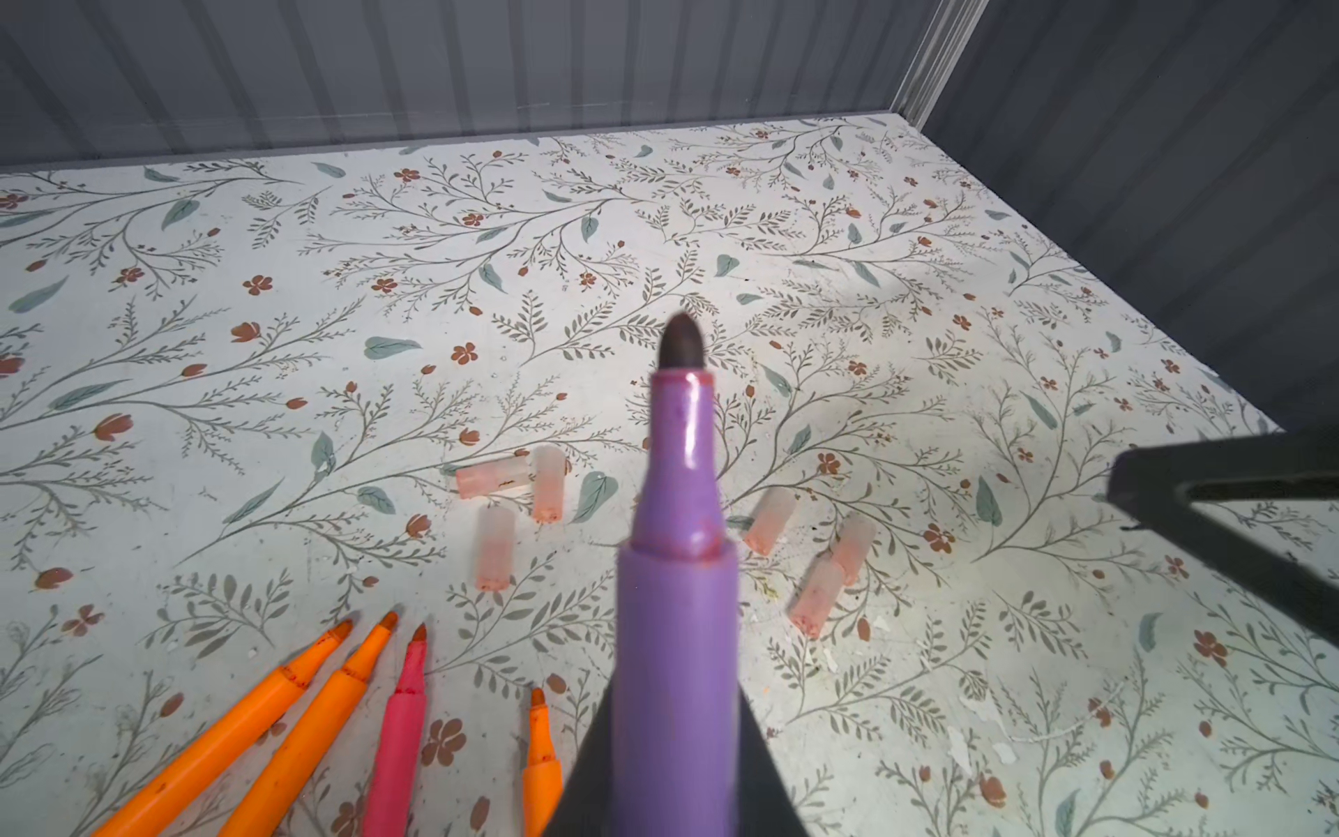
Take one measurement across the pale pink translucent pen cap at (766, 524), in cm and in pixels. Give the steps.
Physical span ≈ 4.2 cm
Edge pixels: (752, 550), (787, 488)
Span in the image = √((787 − 752)² + (550 − 488)²) = 71 px
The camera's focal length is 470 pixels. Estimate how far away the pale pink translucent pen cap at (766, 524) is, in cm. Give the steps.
Depth = focal length × physical span / span in the image = 470 × 4.2 / 71 = 27.8 cm
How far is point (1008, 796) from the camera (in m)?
0.217
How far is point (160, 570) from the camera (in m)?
0.211
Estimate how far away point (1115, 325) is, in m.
0.438
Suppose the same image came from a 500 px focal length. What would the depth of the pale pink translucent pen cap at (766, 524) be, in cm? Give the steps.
Depth = focal length × physical span / span in the image = 500 × 4.2 / 71 = 29.6 cm
